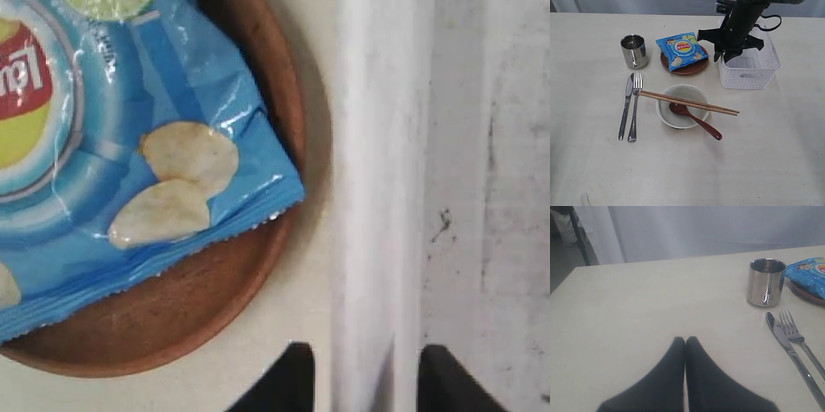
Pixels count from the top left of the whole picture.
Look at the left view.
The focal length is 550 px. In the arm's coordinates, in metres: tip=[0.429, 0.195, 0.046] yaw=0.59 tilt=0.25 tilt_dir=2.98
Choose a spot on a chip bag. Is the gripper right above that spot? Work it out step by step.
Chip bag: pixel (108, 146)
Going straight down, the gripper lands at: (385, 324)
Error right in the picture ≈ -0.068 m
Error up in the picture ≈ 0.053 m
Picture right, in the arm's axes = (cos(yaw), sin(yaw)) = (cos(0.59), sin(0.59)) = (0.831, 0.556)
Picture up, in the arm's axes = (-sin(yaw), cos(yaw)) = (-0.556, 0.831)
Move = error right × picture right + error up × picture up = -0.068 × (0.831, 0.556) + 0.053 × (-0.556, 0.831) = (-0.086, 0.006) m
Target = tip + move = (0.429, 0.195) + (-0.086, 0.006) = (0.343, 0.201) m
Length of the move = √((-0.086)² + 0.006²) = 0.086 m
Lined up (within 0.02 m)? 0.086 ≥ 0.02, so no
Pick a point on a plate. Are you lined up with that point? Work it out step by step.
Plate: pixel (207, 325)
Going straight down, the gripper lands at: (385, 324)
Error right in the picture ≈ -0.051 m
Error up in the picture ≈ 0.001 m
Picture right, in the arm's axes = (cos(yaw), sin(yaw)) = (cos(0.59), sin(0.59)) = (0.831, 0.556)
Picture up, in the arm's axes = (-sin(yaw), cos(yaw)) = (-0.556, 0.831)
Move = error right × picture right + error up × picture up = -0.051 × (0.831, 0.556) + 0.001 × (-0.556, 0.831) = (-0.043, -0.028) m
Target = tip + move = (0.429, 0.195) + (-0.043, -0.028) = (0.386, 0.167) m
Length of the move = √((-0.043)² + (-0.028)²) = 0.051 m
Lined up (within 0.02 m)? 0.051 ≥ 0.02, so no
